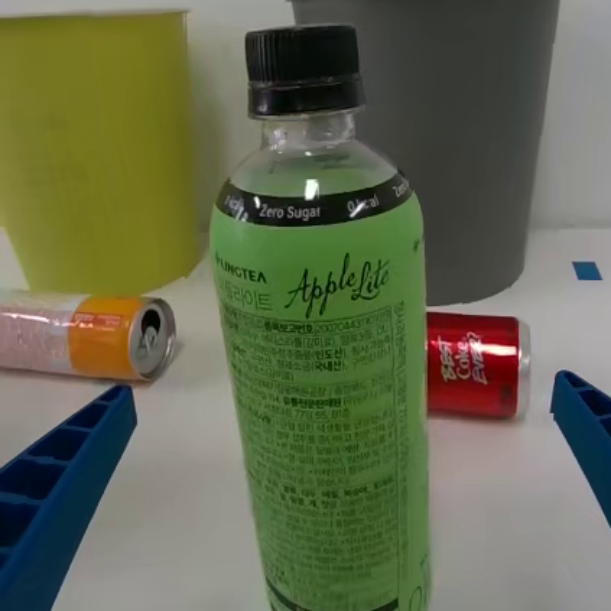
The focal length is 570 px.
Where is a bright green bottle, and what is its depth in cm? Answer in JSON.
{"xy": [321, 371], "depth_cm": 14.9}
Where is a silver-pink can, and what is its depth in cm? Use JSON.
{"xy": [84, 335], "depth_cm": 34.7}
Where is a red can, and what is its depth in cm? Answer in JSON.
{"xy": [475, 366], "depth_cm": 28.8}
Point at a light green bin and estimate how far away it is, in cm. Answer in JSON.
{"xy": [93, 149], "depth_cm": 42.3}
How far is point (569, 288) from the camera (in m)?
0.444
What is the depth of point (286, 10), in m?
0.535
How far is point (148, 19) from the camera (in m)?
0.418
